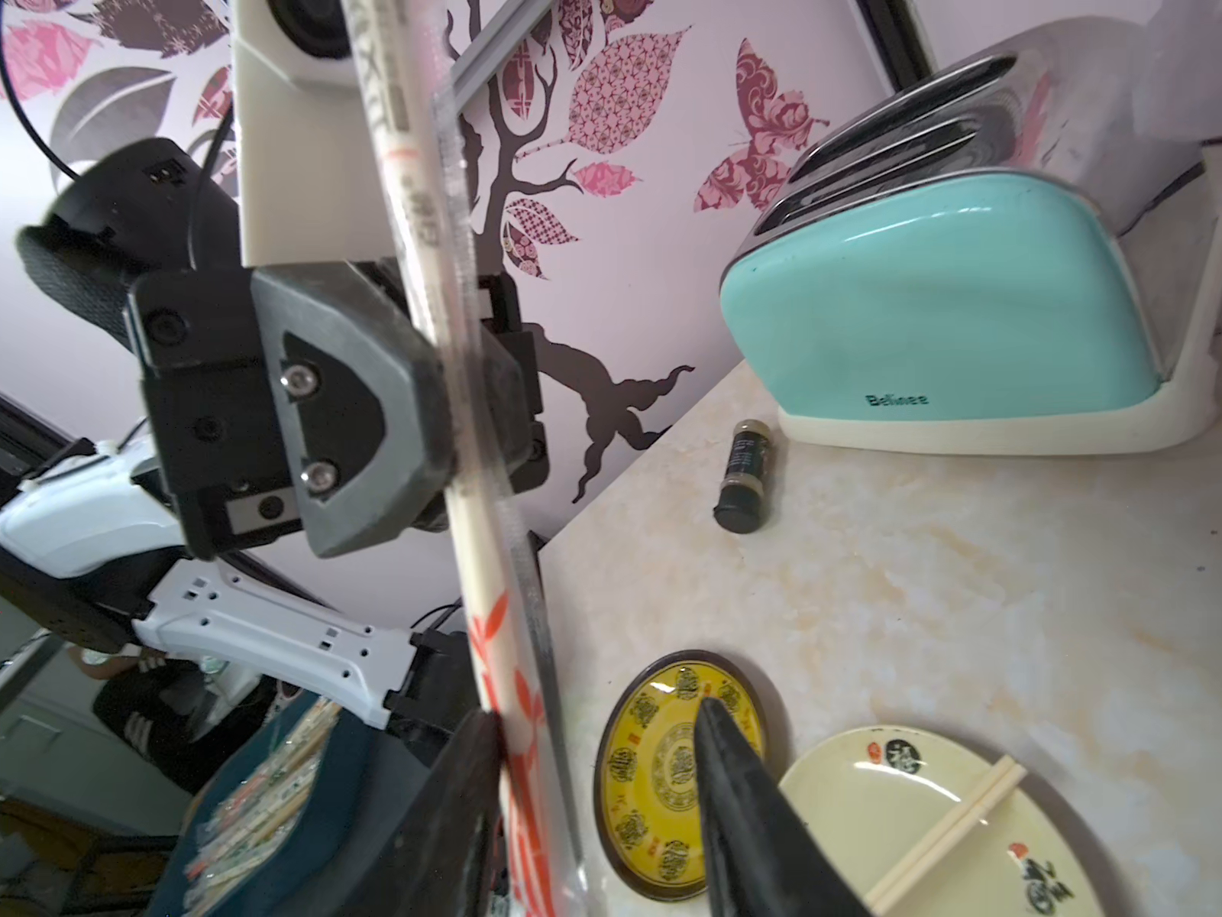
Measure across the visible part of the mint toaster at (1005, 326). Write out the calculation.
Physical size ~ 25.0 cm
Edge pixels: (895, 97), (1067, 453)
Size in pixels = sqrt((1067 - 895)**2 + (453 - 97)**2) = 395 px
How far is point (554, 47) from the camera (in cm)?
55.5
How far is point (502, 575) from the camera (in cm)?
9.4
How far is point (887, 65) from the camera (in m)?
0.615
